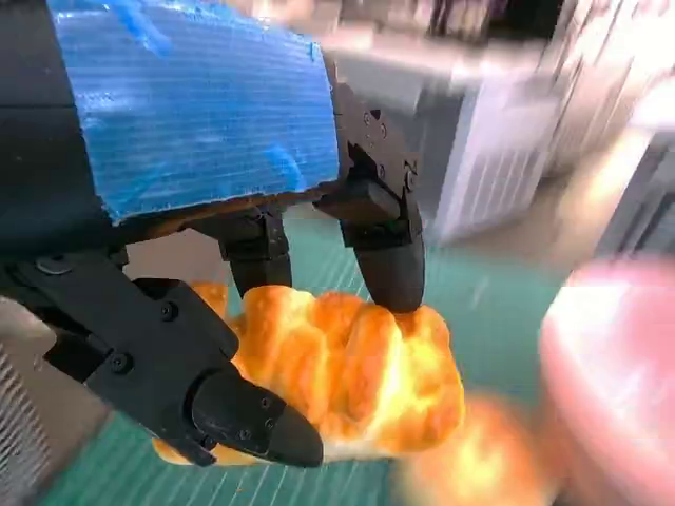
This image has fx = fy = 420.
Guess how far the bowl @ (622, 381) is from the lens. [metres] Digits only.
0.297
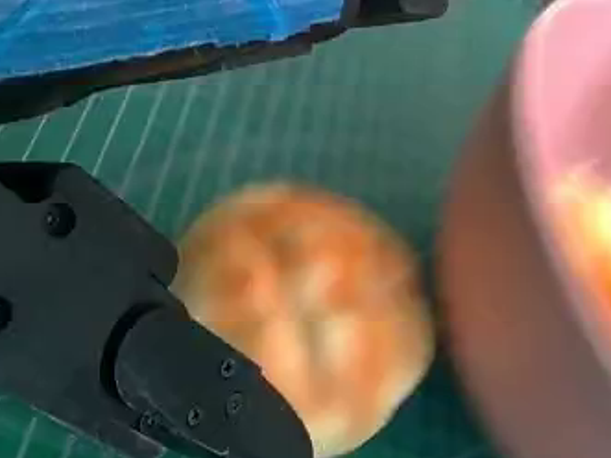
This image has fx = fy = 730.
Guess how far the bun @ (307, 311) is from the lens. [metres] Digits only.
0.174
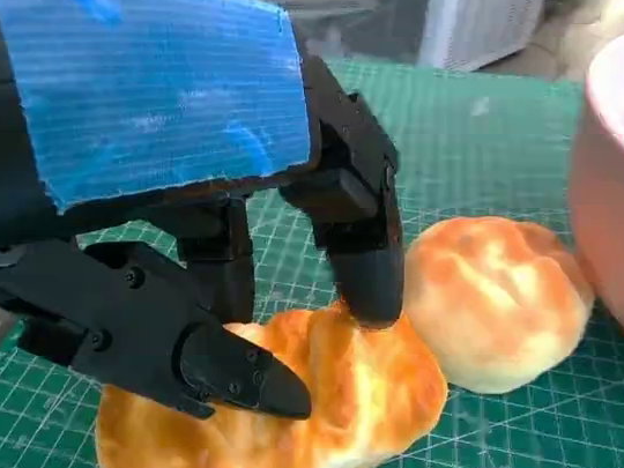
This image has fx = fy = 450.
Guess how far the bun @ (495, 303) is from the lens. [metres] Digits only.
0.171
